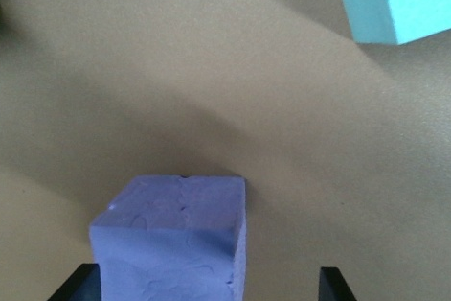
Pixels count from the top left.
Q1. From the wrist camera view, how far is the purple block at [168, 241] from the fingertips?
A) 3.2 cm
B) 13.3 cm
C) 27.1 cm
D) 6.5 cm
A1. A)

